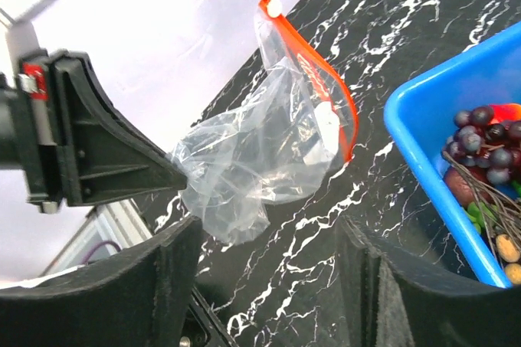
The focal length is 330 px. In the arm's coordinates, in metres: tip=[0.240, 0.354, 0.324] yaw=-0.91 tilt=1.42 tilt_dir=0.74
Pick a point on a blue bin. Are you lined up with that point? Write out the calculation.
Blue bin: pixel (516, 69)
Where the gripper would land if lowered straight down: (390, 312)
Error right in the image ≈ 0.191 m
Error up in the image ≈ 0.228 m
Image right, in the arm's axes = (cos(yaw), sin(yaw)) = (cos(-0.91), sin(-0.91)) = (0.614, -0.790)
Image up, in the arm's axes = (-sin(yaw), cos(yaw)) = (0.790, 0.614)
Move = error right × image right + error up × image up = 0.191 × (0.614, -0.790) + 0.228 × (0.790, 0.614) = (0.297, -0.011) m
Target = tip + move = (0.240, 0.354) + (0.297, -0.011) = (0.537, 0.343) m
Length of the move = √(0.297² + (-0.011)²) = 0.297 m
Lined up (within 0.02 m)? 0.297 ≥ 0.02, so no
